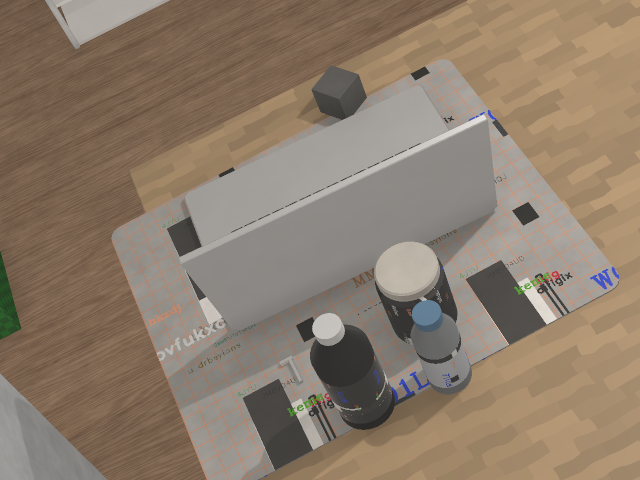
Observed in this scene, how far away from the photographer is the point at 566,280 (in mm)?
1284

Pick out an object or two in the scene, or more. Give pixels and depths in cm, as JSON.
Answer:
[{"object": "block", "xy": [339, 93], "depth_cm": 148.6}, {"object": "laptop", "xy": [339, 213], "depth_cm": 121.3}]

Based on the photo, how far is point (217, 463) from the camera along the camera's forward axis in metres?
1.271

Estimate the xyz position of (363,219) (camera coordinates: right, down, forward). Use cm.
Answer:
(4.7, -2.2, 124.7)

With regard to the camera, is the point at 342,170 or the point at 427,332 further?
the point at 342,170

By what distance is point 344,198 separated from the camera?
118.9cm

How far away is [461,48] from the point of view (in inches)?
60.65

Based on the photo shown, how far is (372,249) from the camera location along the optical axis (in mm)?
1322

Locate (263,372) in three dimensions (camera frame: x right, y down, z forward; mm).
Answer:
(-65, 153, 1324)

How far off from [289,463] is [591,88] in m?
0.602

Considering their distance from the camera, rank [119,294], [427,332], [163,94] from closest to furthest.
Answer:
[427,332] < [119,294] < [163,94]

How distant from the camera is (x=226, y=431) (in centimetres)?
129.2

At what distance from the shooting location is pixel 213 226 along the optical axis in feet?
4.785

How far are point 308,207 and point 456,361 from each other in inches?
8.79

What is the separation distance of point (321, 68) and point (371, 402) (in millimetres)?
1855

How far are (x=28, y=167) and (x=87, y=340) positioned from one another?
2.054 ft

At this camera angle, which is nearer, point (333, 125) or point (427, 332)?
point (427, 332)

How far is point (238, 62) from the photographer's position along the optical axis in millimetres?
3055
